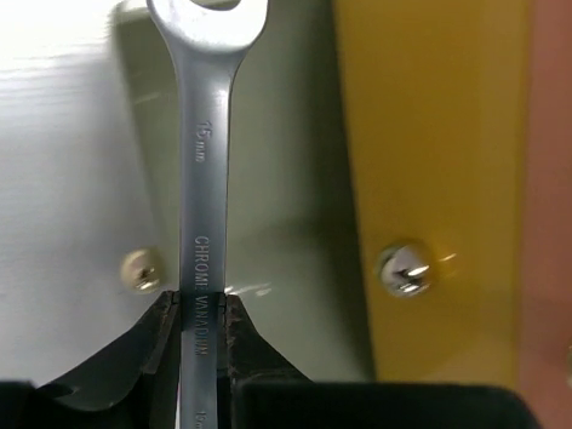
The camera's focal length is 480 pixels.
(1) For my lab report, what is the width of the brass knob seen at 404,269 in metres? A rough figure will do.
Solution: 0.02 metres wide.
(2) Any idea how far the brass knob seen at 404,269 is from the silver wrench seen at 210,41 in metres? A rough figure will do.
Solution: I get 0.11 metres.
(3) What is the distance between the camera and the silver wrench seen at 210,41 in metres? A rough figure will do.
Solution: Roughly 0.12 metres from the viewpoint.
